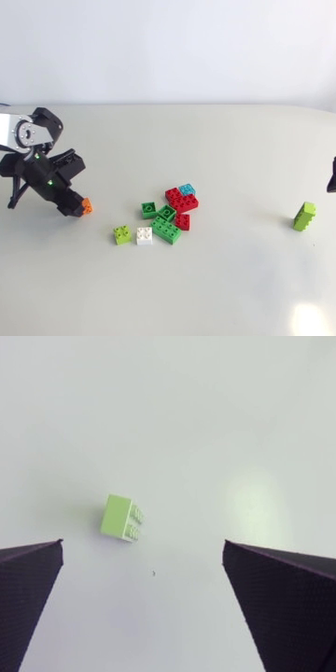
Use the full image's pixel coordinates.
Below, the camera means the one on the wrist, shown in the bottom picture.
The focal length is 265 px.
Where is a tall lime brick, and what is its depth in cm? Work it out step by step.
Position in the image: (122, 517)
Endpoints: (117, 537), (127, 498)
Span in the image = √((127 − 117)² + (537 − 498)²) = 40 px
True span ≈ 3.1 cm
Distance from the camera = focal length × true span / span in the image = 265 × 3.1 / 40 = 20.5 cm
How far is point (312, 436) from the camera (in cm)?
26.6
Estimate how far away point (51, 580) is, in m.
0.108
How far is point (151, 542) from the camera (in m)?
0.252
